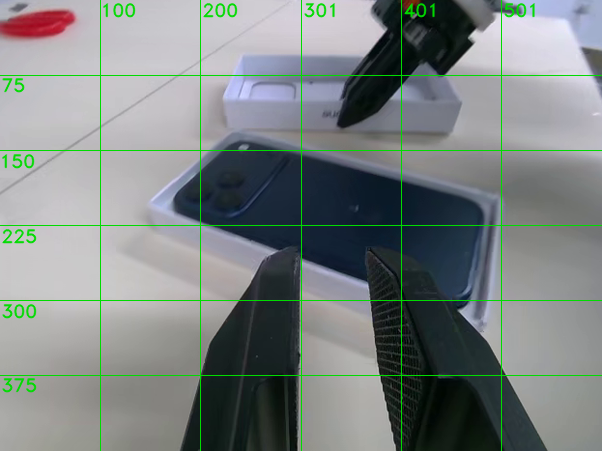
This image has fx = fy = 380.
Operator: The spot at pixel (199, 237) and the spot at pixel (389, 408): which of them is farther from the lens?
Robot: the spot at pixel (199, 237)
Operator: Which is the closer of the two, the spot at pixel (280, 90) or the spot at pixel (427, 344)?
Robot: the spot at pixel (427, 344)
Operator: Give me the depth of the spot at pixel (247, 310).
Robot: 70 millimetres
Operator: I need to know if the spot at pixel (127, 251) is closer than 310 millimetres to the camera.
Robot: yep
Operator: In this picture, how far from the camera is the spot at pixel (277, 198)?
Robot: 203 millimetres
